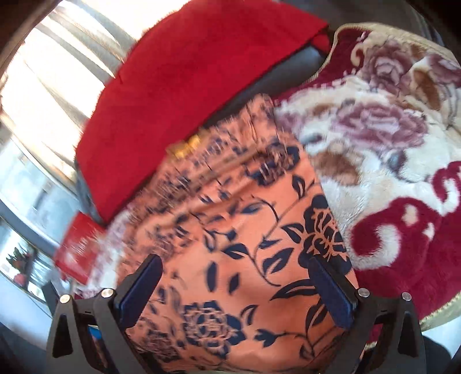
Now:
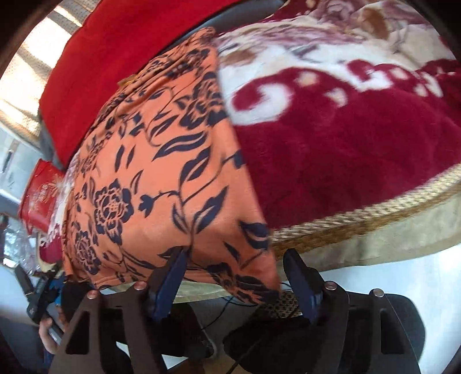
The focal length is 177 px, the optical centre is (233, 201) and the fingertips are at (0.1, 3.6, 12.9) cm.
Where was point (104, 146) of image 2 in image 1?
[182, 251]
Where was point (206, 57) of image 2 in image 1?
[300, 162]
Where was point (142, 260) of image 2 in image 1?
[248, 369]
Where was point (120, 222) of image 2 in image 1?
[226, 343]
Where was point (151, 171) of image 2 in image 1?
[270, 309]
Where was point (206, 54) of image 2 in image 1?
[296, 154]
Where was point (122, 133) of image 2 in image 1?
[211, 247]
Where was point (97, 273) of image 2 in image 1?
[171, 361]
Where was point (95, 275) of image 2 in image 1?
[168, 363]
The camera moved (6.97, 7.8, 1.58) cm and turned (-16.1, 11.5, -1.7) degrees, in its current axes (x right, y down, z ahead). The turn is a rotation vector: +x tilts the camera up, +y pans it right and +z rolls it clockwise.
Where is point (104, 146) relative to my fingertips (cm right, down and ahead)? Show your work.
Match in image 1: (182, 251)
Lens distortion: too large to triangulate
Depth by eye ~ 18.4 cm
Right of the camera ~ -17.4 cm
Down from the camera ~ -7.5 cm
Offset = (right, down, depth) - fingertips = (-17.4, -7.5, 18.4) - (0.1, 3.6, 12.9) = (-17.5, -11.1, 5.5) cm
Between the fingers? no
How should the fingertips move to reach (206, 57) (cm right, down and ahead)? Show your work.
Match in image 1: (300, 162)
Lens distortion: too large to triangulate
Depth by eye ~ 15.3 cm
Right of the camera ~ -3.1 cm
Down from the camera ~ -16.7 cm
Offset = (right, down, depth) - fingertips = (-3.1, -16.7, 15.3) - (0.1, 3.6, 12.9) = (-3.2, -20.3, 2.4) cm
Between the fingers? no
